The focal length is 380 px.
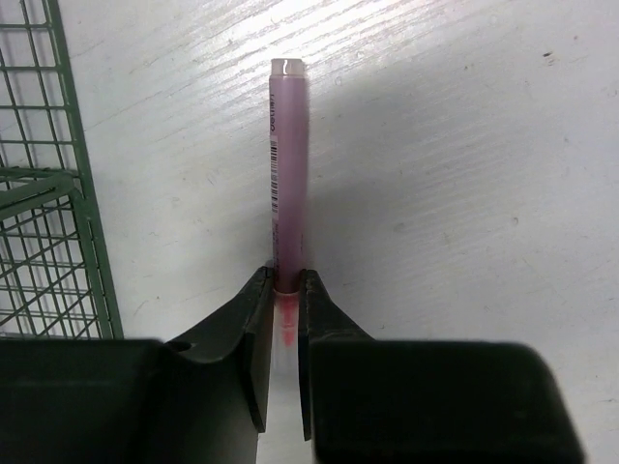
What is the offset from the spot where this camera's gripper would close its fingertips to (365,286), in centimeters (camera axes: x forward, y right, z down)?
(0.2, 3.0, 0.3)

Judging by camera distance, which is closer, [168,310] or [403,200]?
[403,200]

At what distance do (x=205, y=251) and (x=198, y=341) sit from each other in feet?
0.256

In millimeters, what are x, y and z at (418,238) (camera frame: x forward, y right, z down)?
(142, 43, 1)

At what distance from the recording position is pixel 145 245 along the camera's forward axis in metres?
0.153

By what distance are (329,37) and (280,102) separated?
0.025 metres

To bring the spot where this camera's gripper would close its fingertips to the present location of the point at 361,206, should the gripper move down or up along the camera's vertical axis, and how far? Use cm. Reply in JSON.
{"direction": "up", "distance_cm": 2.7}

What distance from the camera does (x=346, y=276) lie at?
150 mm

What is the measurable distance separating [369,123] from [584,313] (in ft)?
0.372

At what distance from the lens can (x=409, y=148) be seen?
0.427 ft

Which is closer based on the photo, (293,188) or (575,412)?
(293,188)

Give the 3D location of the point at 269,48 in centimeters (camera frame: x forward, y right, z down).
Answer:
(12.2, -1.1, -6.1)

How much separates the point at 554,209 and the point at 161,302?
15.7 centimetres

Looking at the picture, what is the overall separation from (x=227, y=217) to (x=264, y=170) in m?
0.023

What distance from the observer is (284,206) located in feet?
0.448

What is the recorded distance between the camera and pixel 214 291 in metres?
0.158

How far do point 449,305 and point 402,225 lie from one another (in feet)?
0.130

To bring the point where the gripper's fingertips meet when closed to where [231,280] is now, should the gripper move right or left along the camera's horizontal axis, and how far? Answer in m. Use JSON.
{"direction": "left", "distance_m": 0.023}

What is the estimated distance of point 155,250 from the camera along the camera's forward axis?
153mm

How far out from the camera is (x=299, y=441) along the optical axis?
0.608 ft

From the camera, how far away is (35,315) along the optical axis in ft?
0.547

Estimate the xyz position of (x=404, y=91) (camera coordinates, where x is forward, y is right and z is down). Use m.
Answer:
(0.124, 0.034, -0.047)

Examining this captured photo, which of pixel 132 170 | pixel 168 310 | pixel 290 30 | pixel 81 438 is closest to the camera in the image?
pixel 81 438

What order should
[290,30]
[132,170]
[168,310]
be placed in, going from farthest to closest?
[168,310] > [132,170] > [290,30]

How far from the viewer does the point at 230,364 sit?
0.063 meters

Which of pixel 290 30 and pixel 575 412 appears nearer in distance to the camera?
pixel 290 30

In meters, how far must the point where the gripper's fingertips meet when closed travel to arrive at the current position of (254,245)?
0.019
